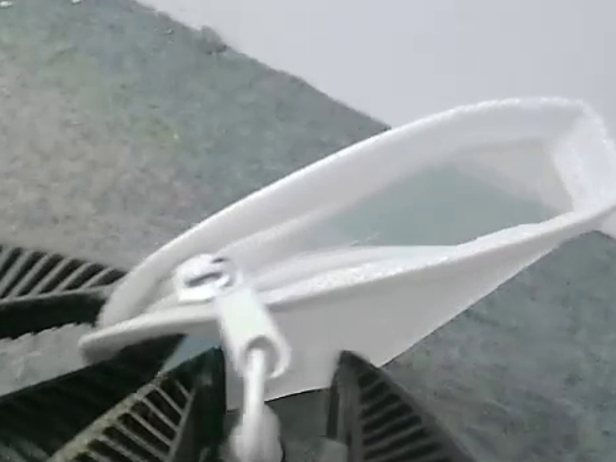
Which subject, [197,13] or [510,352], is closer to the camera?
[510,352]

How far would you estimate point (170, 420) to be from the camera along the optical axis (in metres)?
0.105

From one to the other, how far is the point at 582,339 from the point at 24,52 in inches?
17.95

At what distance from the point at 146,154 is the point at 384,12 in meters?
0.218

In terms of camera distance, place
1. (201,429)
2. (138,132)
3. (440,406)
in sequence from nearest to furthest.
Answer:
(201,429) < (440,406) < (138,132)

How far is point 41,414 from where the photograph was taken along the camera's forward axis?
0.118 metres

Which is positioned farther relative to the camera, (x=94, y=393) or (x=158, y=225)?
(x=158, y=225)

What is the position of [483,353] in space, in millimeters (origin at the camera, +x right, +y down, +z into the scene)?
(98, 68, 338)

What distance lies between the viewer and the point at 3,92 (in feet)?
1.450

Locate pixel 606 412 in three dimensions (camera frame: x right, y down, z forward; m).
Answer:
(0.157, 0.096, 0.324)

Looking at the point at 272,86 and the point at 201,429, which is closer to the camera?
the point at 201,429

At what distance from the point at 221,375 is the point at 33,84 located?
1.335ft

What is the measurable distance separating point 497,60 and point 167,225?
27.1 centimetres

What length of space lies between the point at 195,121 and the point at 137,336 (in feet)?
1.115

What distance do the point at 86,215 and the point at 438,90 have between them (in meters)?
0.292

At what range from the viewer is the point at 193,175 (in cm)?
41.5

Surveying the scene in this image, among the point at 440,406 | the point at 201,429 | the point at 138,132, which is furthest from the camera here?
the point at 138,132

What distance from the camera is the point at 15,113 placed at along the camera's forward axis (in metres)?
0.427

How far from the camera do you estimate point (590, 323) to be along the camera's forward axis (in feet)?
1.195

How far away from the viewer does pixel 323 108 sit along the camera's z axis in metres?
0.500

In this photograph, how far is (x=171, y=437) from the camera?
0.100 metres

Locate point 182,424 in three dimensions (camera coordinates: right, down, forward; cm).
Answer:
(-2.2, 3.4, 10.3)

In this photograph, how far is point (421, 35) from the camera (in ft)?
1.559
